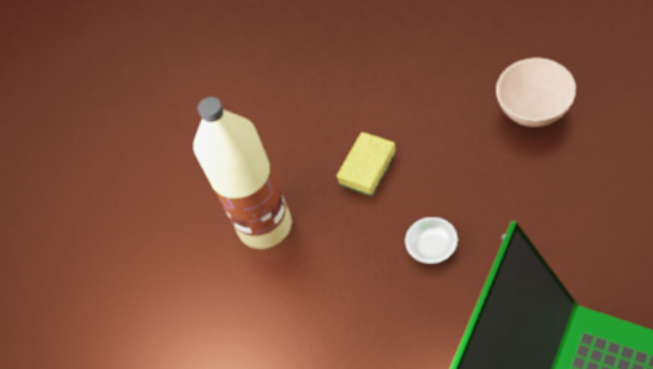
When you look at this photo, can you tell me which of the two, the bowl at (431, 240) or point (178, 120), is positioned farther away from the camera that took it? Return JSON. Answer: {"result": "point (178, 120)"}
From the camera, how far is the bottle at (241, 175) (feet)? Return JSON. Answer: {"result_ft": 4.1}
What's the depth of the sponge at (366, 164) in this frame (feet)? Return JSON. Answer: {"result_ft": 4.7}
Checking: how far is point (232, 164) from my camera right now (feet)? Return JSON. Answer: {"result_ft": 4.0}
